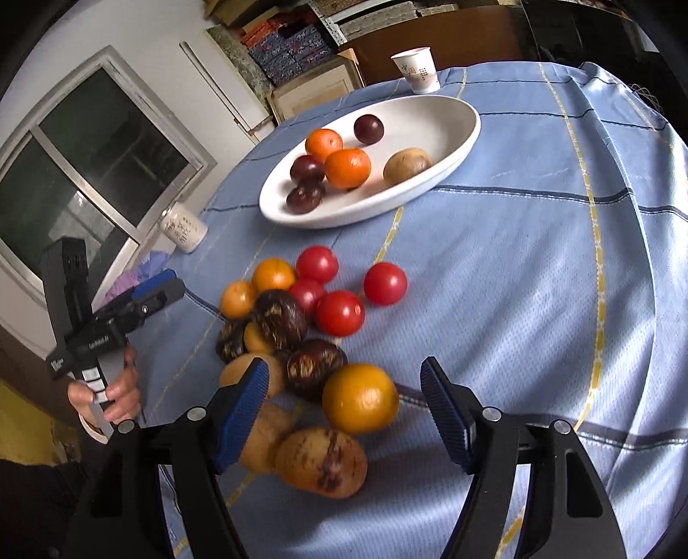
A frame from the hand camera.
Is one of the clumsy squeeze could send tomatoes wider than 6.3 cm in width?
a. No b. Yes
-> a
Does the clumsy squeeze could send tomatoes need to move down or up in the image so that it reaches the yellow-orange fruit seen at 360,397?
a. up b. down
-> b
